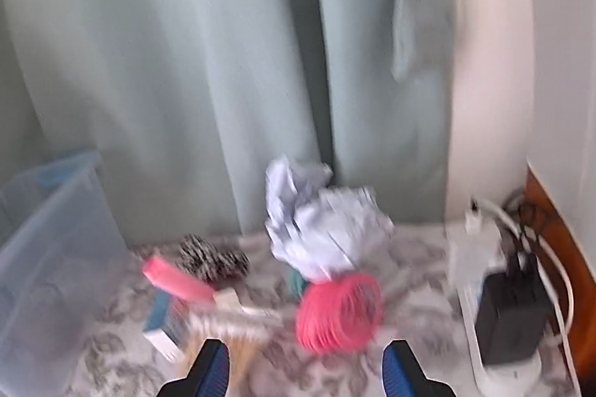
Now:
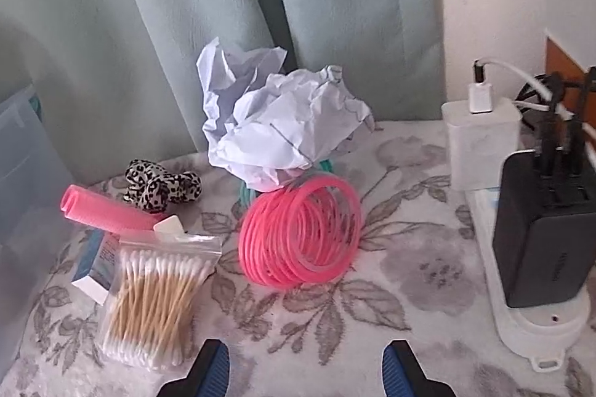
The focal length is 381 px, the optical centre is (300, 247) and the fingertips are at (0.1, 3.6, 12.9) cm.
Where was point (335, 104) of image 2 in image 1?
[372, 222]
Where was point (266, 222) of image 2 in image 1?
[319, 306]
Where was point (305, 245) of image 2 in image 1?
[345, 323]
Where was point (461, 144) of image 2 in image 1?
[457, 255]
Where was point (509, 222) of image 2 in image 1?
[486, 309]
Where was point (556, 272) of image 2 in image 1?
[515, 343]
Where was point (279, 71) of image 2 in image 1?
[327, 186]
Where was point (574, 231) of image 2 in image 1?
[526, 318]
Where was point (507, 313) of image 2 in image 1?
[483, 371]
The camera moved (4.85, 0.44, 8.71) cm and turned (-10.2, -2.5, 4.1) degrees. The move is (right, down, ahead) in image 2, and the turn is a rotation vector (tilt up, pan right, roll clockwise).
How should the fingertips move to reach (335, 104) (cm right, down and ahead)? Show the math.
In image 1: (372, 222)
Lens distortion: small
Without the rotation = (372, 222) rotated by (10.2, 2.5, -4.1) degrees = (387, 146)
Parallax in x = 387 - 335 = 52 px
Pixels from centre = 387 - 300 = 87 px
Depth = (focal length · move right - pixels from centre · move ahead) / parallax = (381 · 4.85 - 87 · 8.71) / 52 = (1847.85 - 757.77) / 52 = 1090.08 / 52 = 21.0 cm
Right of the camera ≈ 2.1 cm
Down from the camera ≈ -8.3 cm
From the fingertips = (right, down, depth) - fingertips = (2.1, -8.3, 21.0) - (0.1, 3.6, 12.9) = (2.0, -11.9, 8.1) cm
Between the fingers? no
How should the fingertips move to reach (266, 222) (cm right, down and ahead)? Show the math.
In image 1: (319, 306)
Lens distortion: small
Without the rotation = (319, 306) rotated by (10.2, 2.5, -4.1) degrees = (337, 236)
Parallax in x = 337 - 266 = 71 px
Pixels from centre = 337 - 300 = 37 px
Depth = (focal length · move right - pixels from centre · move ahead) / parallax = (381 · 4.85 - 37 · 8.71) / 71 = (1847.85 - 322.27) / 71 = 1525.58 / 71 = 21.5 cm
Right of the camera = (x - centre x) · depth / focal length = (266 - 300) · 21.5 / 381 = -1.9 cm
Down from the camera = (y - centre y) · depth / focal length = (222 - 247) · 21.5 / 381 = -1.4 cm
From the fingertips = (right, down, depth) - fingertips = (-1.9, -1.4, 21.5) - (0.1, 3.6, 12.9) = (-2.0, -5.0, 8.6) cm
Between the fingers? no
